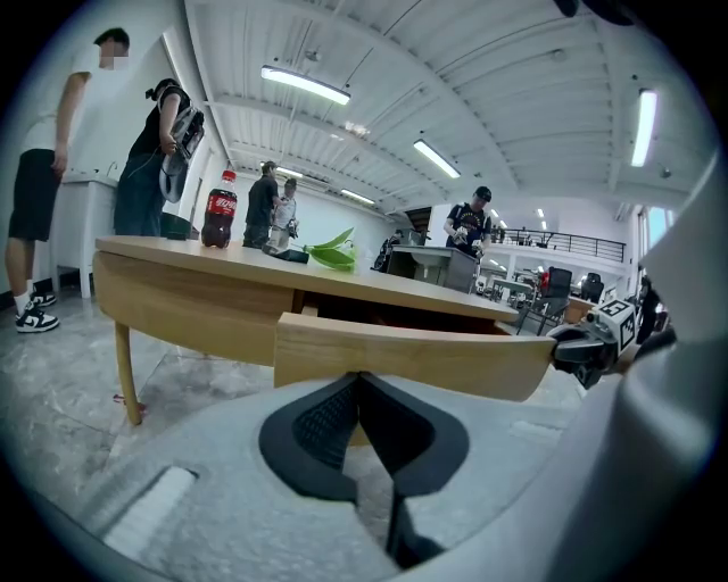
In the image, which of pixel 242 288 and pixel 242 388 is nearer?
pixel 242 288

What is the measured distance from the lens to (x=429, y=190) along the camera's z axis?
3981mm

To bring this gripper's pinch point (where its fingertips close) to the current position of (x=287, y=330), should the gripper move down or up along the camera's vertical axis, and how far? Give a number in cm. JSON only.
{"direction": "up", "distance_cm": 2.7}

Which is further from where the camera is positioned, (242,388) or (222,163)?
(222,163)

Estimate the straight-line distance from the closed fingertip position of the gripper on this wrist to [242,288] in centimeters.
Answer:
16.2

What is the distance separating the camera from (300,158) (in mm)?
3792

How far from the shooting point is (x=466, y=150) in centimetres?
232.8

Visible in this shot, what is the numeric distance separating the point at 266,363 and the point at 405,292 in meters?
0.200

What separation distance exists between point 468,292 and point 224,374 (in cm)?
192.0

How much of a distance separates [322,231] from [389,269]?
150.35 inches

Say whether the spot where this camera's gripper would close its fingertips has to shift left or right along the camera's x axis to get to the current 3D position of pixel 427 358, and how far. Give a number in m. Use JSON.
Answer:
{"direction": "right", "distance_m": 0.041}

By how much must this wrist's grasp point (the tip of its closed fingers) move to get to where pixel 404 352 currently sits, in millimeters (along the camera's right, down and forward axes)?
(22, -8, 2)

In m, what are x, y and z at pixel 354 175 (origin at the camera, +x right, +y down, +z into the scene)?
(-0.185, -3.235, 4.456)

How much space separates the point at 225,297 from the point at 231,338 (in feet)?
0.182

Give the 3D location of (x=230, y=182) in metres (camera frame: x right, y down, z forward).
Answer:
(-0.267, -0.216, 0.269)

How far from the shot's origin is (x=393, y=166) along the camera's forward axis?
3.291m

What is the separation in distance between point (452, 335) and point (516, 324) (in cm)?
364.2

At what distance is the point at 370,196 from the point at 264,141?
3304 millimetres

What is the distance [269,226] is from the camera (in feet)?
6.586

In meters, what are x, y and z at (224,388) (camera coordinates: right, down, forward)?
(-0.456, 0.339, 0.438)

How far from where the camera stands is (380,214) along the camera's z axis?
554.6 cm

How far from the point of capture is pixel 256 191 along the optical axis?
5.876ft

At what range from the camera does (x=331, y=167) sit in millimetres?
4164

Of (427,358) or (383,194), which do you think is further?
(383,194)

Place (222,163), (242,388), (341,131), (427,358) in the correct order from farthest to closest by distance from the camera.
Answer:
(222,163)
(341,131)
(242,388)
(427,358)

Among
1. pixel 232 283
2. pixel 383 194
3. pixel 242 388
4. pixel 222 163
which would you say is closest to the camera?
pixel 232 283

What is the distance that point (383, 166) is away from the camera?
3.715 m
